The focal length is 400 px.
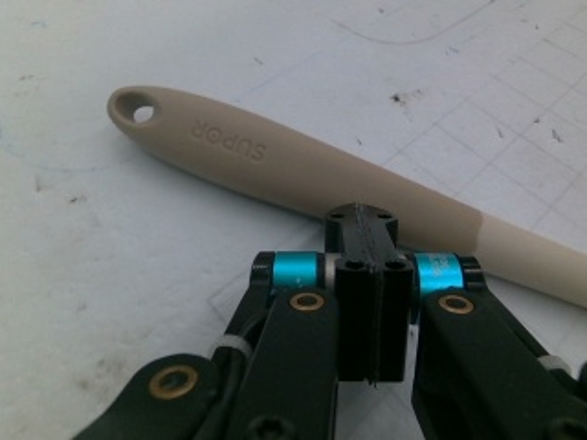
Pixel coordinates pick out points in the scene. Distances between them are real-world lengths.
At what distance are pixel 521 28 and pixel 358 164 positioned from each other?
0.443ft

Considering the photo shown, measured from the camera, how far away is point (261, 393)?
0.166 ft

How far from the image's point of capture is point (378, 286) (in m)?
0.072

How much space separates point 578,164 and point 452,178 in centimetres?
4.7

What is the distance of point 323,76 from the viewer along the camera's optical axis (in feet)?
0.517

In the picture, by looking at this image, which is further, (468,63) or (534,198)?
(468,63)

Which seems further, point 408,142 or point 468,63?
point 468,63

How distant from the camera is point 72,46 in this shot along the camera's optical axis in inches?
6.67

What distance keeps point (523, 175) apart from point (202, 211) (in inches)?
4.20

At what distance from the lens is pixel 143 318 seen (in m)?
0.108

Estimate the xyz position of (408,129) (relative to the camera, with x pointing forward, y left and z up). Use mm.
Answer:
(142, -42, 33)

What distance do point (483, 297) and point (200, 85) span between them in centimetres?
12.7

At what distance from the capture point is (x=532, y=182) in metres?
0.128

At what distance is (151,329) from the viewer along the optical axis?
10.6cm

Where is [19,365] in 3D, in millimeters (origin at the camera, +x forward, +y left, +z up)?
(103, 68, -36)

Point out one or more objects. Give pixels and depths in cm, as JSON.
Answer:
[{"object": "handle", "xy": [298, 169], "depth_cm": 10.1}]

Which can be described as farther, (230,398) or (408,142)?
(408,142)

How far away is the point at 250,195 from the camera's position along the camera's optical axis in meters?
0.124
